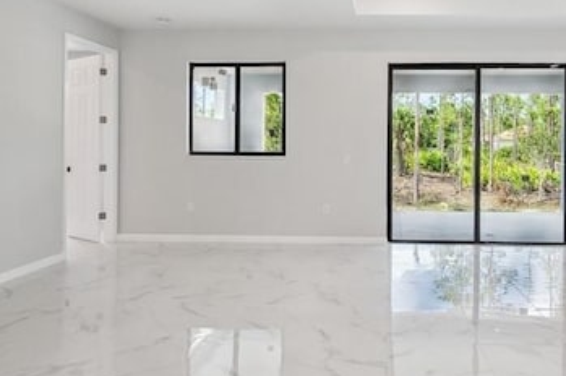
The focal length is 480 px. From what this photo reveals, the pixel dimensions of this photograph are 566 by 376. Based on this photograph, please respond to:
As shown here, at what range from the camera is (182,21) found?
5.78 metres

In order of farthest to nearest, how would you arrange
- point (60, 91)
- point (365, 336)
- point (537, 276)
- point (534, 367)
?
point (60, 91)
point (537, 276)
point (365, 336)
point (534, 367)

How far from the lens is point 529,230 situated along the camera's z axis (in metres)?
6.06

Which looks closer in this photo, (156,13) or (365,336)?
(365,336)

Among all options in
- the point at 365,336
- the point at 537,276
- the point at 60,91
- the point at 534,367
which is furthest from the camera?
the point at 60,91

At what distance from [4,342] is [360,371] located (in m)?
2.18

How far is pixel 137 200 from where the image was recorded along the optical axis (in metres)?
6.47

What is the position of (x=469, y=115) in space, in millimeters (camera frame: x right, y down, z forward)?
(2316, -892, 5662)

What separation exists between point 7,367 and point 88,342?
41cm

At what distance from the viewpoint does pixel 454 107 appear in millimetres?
5709

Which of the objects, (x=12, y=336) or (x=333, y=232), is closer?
(x=12, y=336)

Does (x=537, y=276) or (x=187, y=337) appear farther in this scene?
(x=537, y=276)

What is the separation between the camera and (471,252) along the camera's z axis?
17.4 feet

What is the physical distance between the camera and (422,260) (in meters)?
5.04

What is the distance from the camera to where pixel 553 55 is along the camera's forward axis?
5251 mm

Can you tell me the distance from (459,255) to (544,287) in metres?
1.29

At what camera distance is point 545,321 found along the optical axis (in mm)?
3183

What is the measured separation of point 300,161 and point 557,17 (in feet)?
11.0

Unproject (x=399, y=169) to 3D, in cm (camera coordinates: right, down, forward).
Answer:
(148, -24, 592)

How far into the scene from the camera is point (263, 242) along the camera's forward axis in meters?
6.17

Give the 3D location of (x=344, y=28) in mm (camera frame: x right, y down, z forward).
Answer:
(762, -1949, 5715)

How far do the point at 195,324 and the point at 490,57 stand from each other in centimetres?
441

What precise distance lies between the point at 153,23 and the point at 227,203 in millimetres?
2322
